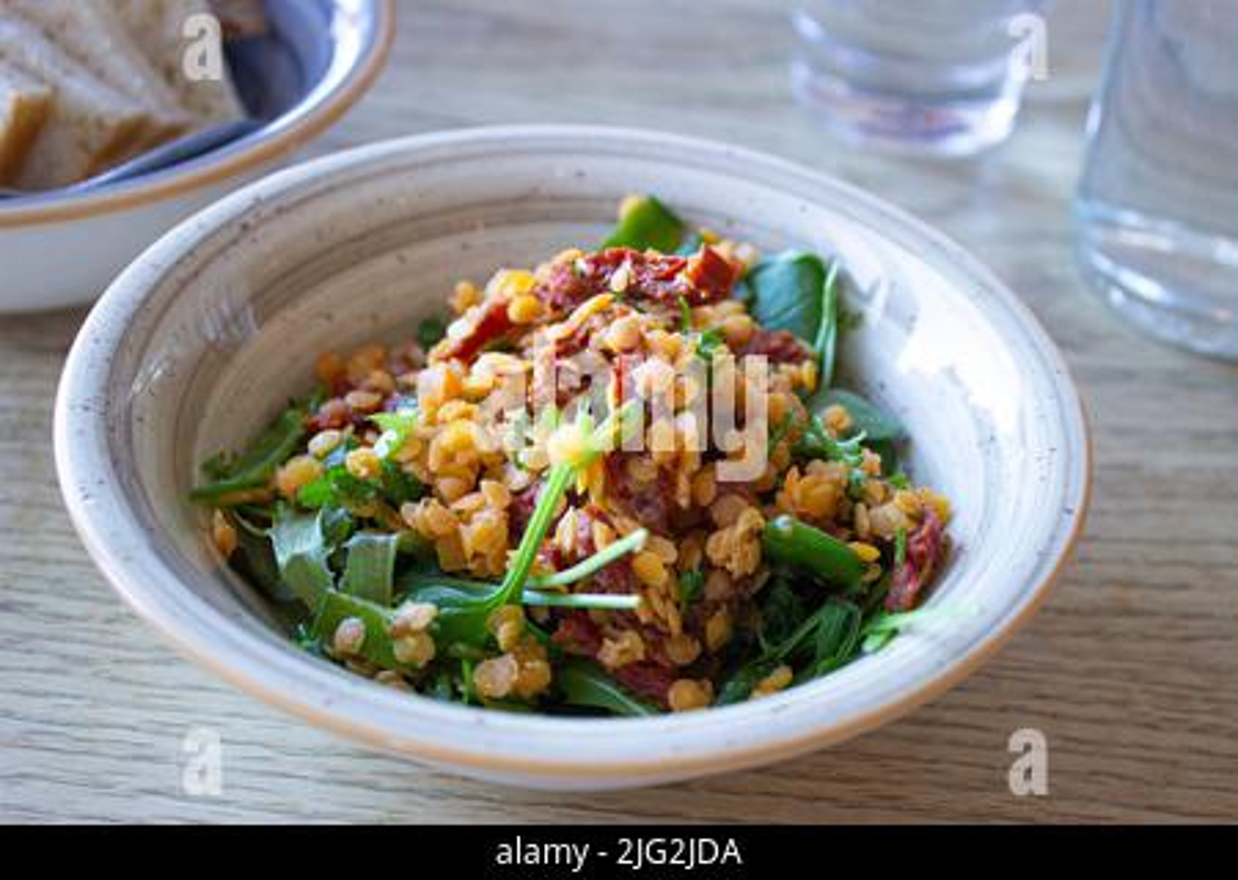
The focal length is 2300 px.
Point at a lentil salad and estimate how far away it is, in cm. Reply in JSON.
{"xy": [595, 488], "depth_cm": 44.6}
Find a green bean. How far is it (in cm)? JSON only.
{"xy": [812, 551], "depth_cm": 45.5}
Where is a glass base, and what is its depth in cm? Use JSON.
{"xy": [906, 116], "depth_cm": 66.4}
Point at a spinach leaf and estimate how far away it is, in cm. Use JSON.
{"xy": [829, 325], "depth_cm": 51.8}
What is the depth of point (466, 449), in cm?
46.2
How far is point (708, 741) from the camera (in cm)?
40.1
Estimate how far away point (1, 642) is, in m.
0.481
